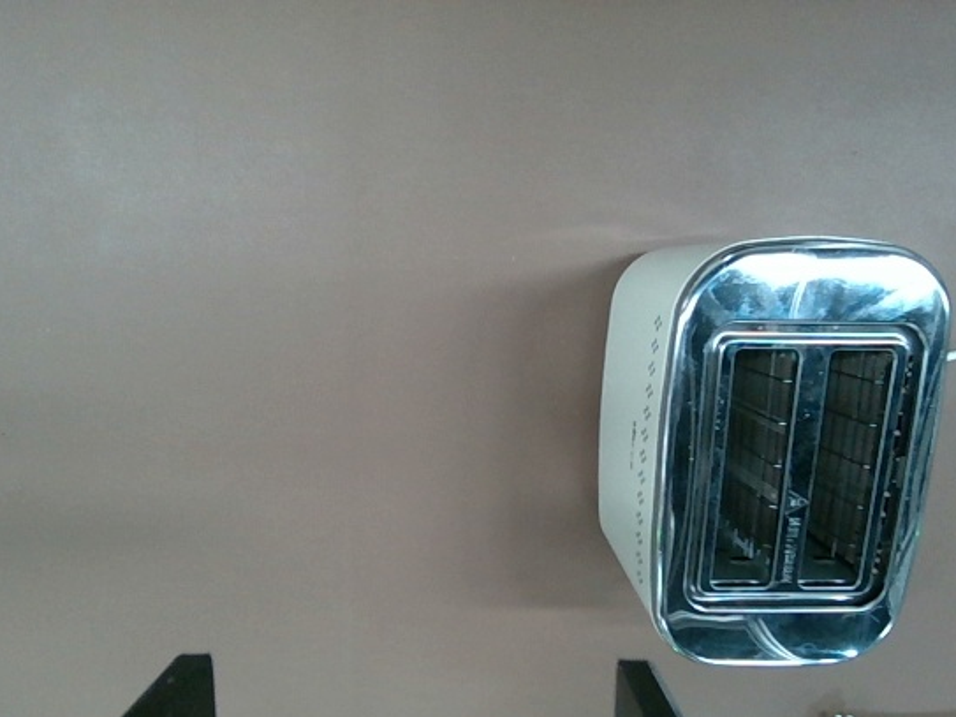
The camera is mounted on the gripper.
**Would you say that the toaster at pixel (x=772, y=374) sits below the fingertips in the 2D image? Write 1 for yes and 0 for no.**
0

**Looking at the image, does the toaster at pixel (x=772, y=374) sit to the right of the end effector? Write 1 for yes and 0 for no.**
1

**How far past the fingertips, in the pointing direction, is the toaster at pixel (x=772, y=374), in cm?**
About 22.6 centimetres

